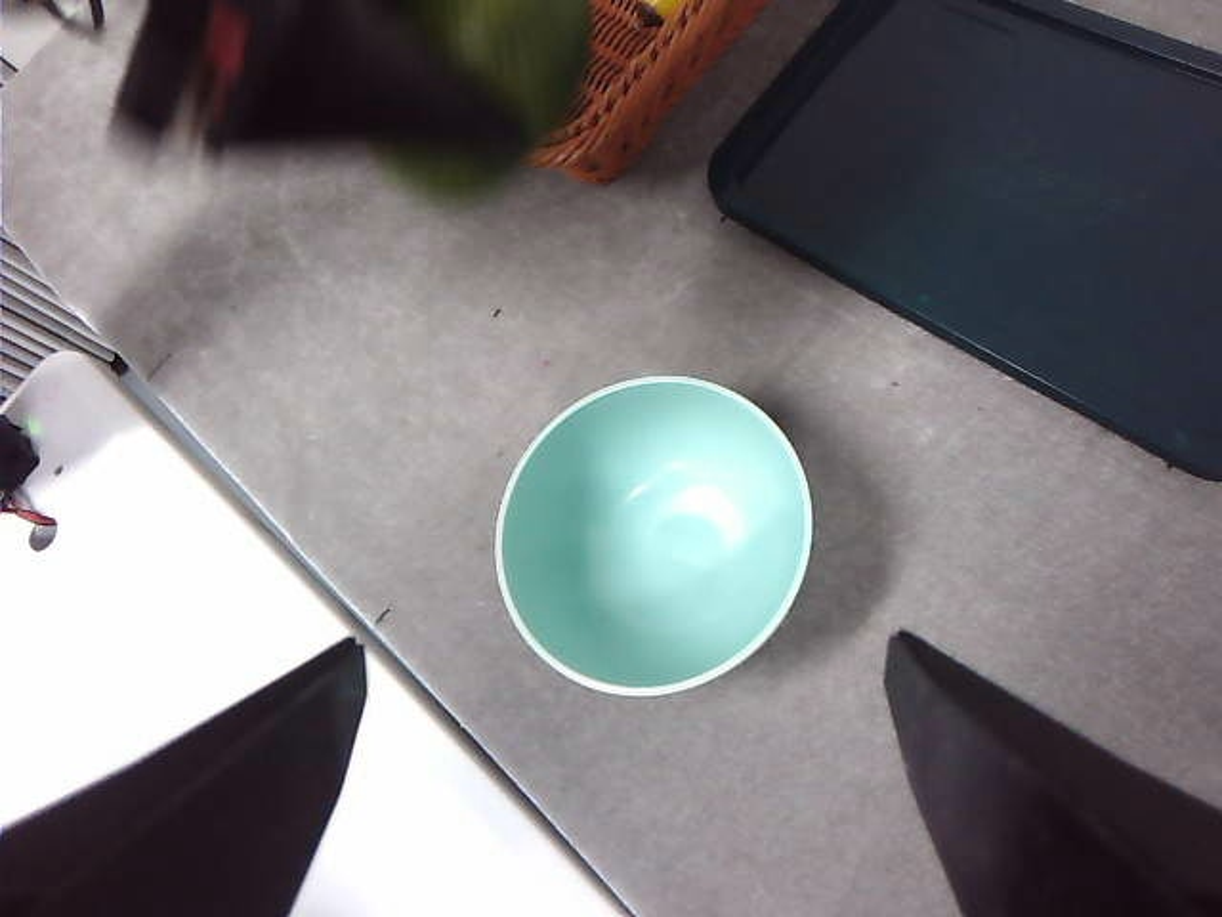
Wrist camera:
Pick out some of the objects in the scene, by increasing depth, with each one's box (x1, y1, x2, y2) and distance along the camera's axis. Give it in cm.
- mint green bowl: [496, 376, 813, 695], 36.5 cm
- black tray: [710, 0, 1222, 480], 36.7 cm
- brown wicker basket: [531, 0, 768, 181], 37.8 cm

